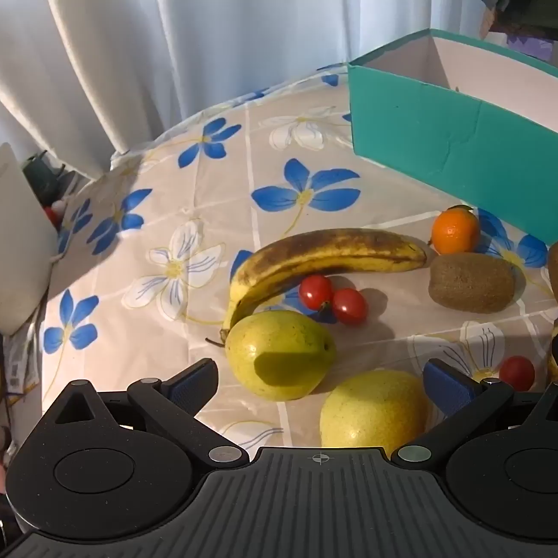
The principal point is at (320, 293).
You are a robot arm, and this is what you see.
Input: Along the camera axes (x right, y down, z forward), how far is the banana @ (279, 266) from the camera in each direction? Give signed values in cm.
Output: -3.0, -1.3, 24.1
